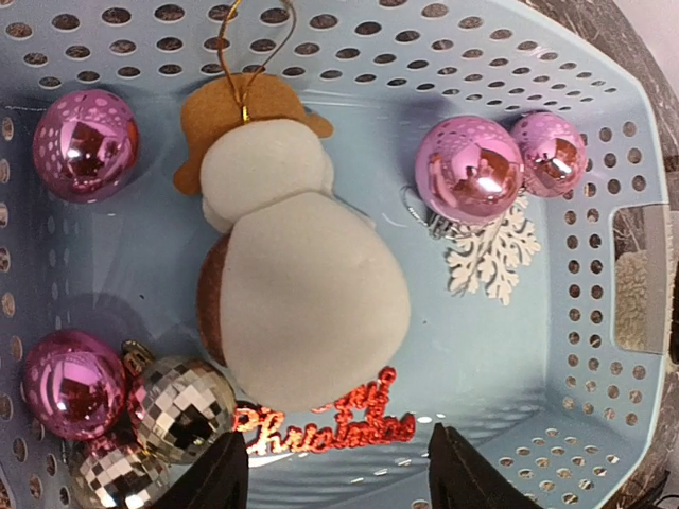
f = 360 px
Q: Along the image's horizontal, which way should someone push the white snowflake at (488, 249) to move it toward the felt snowman at (292, 287), right or left?
A: left
Q: Suppose someone mistakenly exchanged the positions of the felt snowman at (292, 287) and the white snowflake at (488, 249). Would the white snowflake at (488, 249) end up on the right or left of the felt snowman at (292, 287) from this camera's view?
A: left
